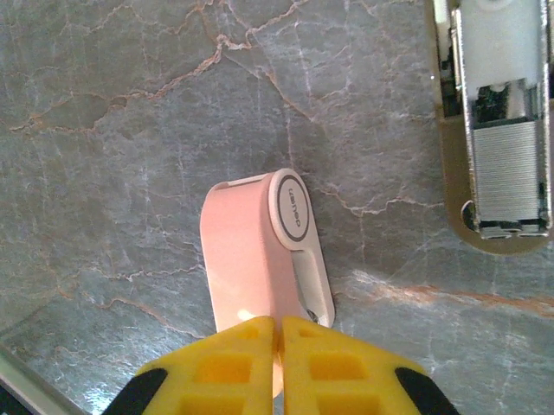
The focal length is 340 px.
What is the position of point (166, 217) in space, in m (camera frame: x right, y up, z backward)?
(-0.051, -0.006, -0.151)

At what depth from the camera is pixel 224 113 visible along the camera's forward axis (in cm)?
12.6

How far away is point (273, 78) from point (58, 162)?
0.134 metres

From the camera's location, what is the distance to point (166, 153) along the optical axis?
0.143m

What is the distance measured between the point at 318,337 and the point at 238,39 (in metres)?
0.099

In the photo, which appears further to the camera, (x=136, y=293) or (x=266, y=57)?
(x=136, y=293)

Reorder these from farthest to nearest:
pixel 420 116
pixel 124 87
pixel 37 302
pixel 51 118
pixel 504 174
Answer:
pixel 37 302
pixel 51 118
pixel 124 87
pixel 420 116
pixel 504 174

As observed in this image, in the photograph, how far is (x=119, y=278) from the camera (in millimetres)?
176

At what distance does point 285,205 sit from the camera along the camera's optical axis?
10.0 centimetres

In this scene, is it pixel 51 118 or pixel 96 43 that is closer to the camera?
pixel 96 43

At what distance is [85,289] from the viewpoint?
0.633 ft

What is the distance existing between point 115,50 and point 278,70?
78 mm

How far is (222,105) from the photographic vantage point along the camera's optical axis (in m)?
0.126

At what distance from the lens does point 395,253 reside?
10.9cm

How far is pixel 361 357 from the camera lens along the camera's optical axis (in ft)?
0.224

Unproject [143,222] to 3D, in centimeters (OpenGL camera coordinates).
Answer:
(-6.5, -0.8, -15.9)

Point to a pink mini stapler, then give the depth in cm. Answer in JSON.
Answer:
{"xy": [260, 251], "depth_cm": 9.2}

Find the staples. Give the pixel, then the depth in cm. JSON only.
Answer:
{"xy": [511, 173], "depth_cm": 7.6}

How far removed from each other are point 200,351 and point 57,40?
6.47 inches
